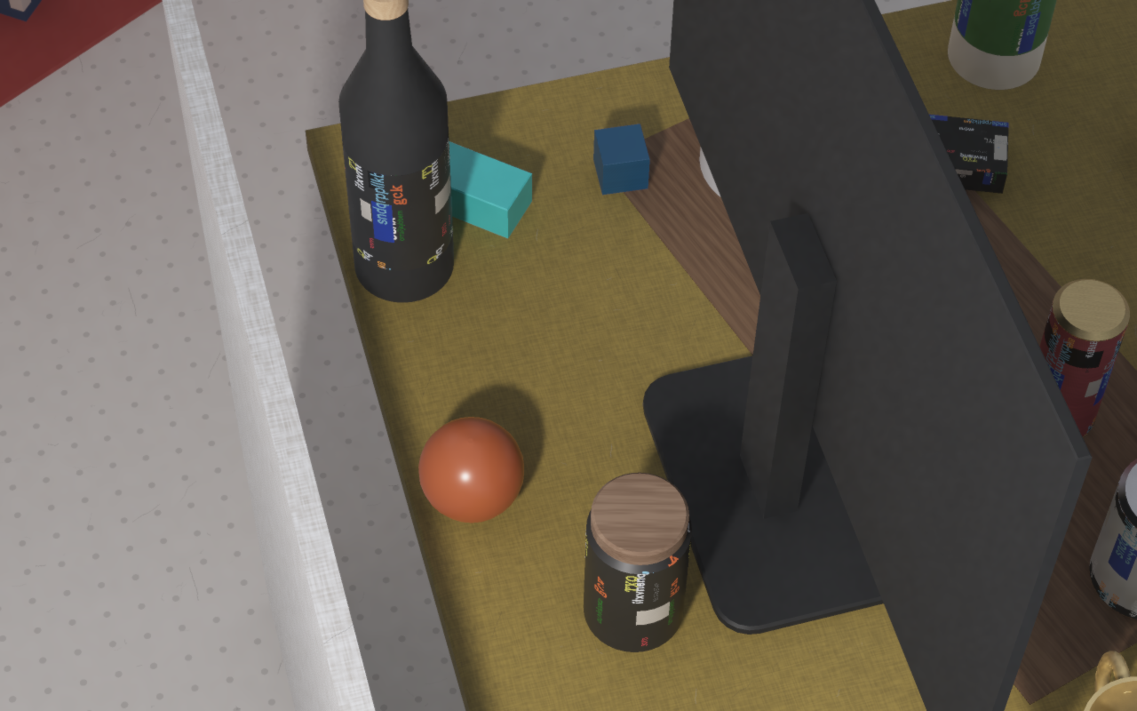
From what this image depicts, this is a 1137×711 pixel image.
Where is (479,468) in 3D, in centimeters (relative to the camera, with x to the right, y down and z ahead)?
(-6.1, 7.8, 166.5)

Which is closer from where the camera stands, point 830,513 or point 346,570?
point 830,513

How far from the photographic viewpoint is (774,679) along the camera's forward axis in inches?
65.00

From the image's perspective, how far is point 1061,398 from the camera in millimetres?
1186

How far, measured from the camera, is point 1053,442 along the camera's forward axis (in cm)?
119.2

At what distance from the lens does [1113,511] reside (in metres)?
1.627

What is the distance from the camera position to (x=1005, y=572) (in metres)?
1.306

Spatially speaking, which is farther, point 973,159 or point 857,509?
point 973,159

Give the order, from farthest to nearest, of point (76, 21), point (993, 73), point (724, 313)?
point (76, 21), point (993, 73), point (724, 313)

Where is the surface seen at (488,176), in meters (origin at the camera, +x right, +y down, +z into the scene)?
(-0.061, -0.137, 1.857)

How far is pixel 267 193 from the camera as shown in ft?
9.279

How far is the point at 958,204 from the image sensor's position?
1.255 metres

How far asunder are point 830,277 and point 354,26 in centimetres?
158.5

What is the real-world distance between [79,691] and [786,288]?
1190mm

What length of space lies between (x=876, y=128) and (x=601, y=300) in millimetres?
505

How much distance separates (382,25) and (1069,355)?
0.522m

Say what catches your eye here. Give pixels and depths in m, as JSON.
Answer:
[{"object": "ball", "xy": [471, 469], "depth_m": 1.664}, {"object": "jar", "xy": [636, 562], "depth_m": 1.562}]

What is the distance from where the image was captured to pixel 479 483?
5.465 feet
